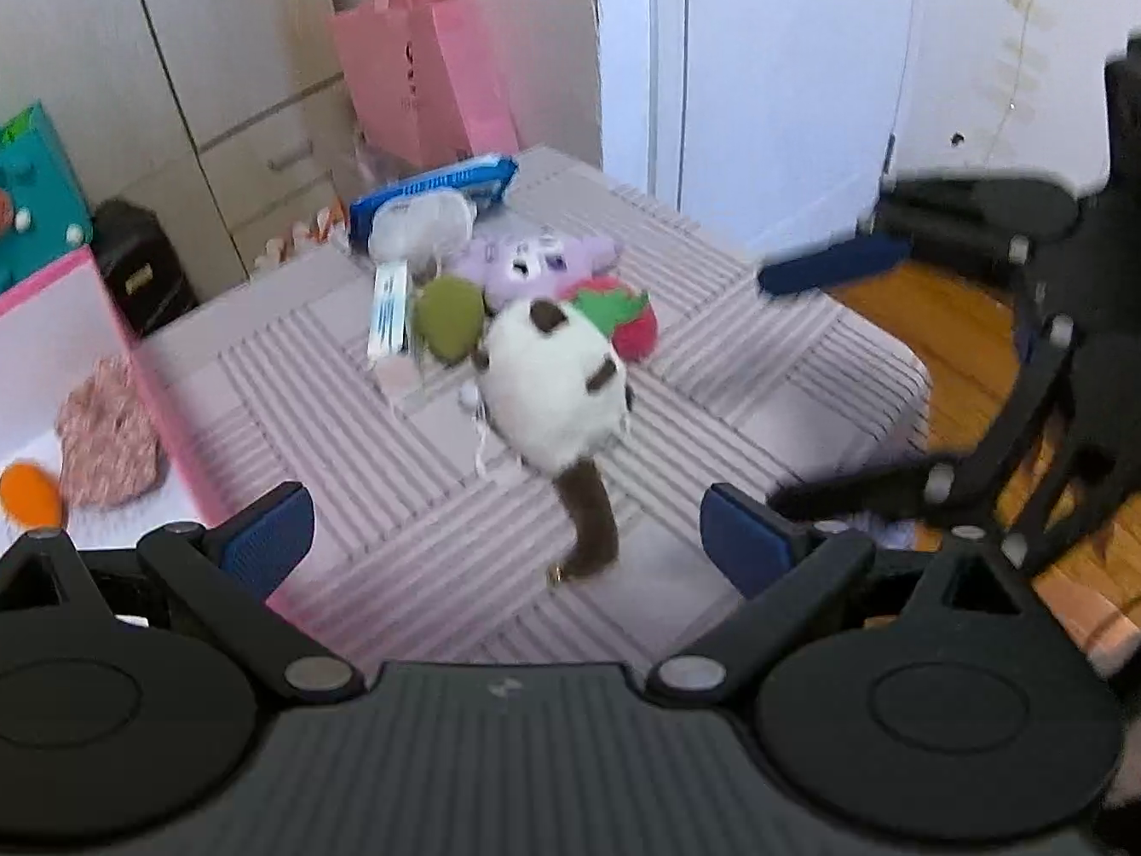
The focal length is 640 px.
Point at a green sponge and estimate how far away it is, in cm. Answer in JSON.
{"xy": [447, 316], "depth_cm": 38.2}
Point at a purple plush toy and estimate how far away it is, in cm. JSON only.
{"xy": [542, 266], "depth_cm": 39.5}
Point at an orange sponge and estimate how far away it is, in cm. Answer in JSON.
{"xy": [31, 497], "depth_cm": 29.8}
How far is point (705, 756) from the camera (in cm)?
4.4
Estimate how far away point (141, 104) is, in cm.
90.4
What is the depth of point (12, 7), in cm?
64.8
